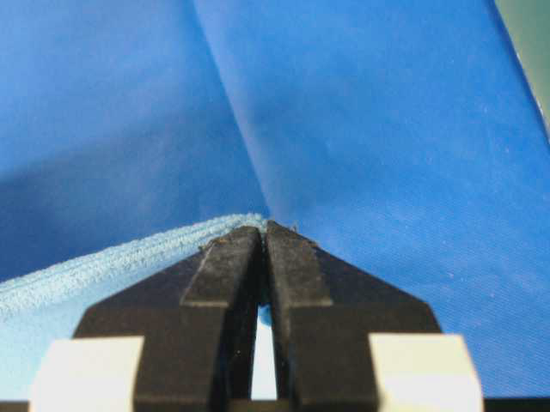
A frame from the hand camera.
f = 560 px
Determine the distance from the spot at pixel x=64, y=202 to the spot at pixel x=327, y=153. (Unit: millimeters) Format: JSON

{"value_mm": 128}

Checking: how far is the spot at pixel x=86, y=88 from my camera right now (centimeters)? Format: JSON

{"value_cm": 27.5}

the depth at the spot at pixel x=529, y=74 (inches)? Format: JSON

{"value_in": 11.8}

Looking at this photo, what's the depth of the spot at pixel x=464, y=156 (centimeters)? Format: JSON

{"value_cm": 28.5}

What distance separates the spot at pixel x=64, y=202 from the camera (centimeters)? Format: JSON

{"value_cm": 26.1}

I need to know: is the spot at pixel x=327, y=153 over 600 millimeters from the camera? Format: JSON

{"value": false}

